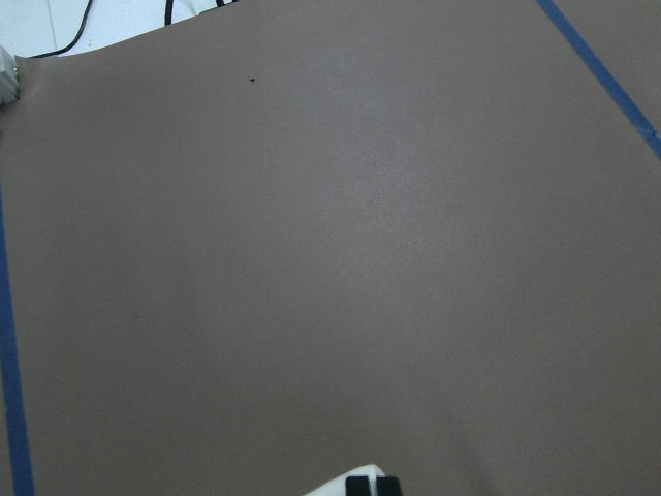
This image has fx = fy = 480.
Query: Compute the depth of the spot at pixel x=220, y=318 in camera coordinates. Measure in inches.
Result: approximately 10.5 in
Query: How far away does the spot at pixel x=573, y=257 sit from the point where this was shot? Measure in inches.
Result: approximately 10.5 in
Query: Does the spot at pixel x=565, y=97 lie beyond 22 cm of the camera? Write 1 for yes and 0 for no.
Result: 1
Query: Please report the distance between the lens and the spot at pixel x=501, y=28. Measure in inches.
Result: approximately 13.2 in
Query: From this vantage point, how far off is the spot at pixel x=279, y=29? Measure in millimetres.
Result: approximately 351 mm
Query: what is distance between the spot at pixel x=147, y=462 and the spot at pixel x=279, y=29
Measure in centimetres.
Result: approximately 29.6 cm
